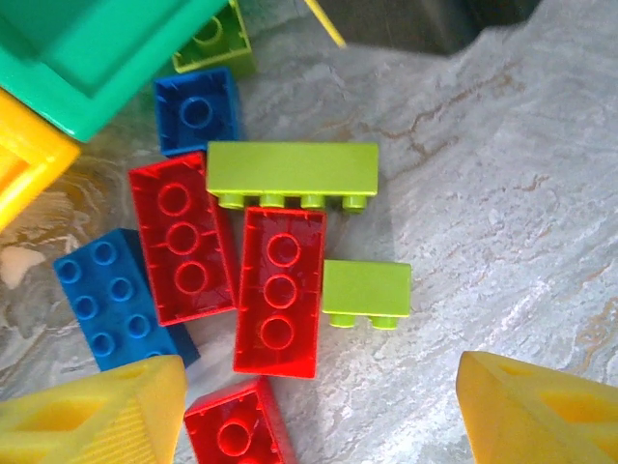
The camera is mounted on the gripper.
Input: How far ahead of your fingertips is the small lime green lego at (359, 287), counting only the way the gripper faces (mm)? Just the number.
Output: 47
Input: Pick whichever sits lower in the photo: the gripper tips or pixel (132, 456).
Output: Pixel (132, 456)
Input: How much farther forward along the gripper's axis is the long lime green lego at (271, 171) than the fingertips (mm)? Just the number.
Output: 68
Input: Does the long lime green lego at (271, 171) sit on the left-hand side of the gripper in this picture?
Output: Yes
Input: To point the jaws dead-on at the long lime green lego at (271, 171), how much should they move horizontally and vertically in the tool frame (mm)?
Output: 18 left, 31 up
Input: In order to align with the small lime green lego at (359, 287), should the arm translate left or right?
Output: right
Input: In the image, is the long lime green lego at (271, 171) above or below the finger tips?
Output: Above
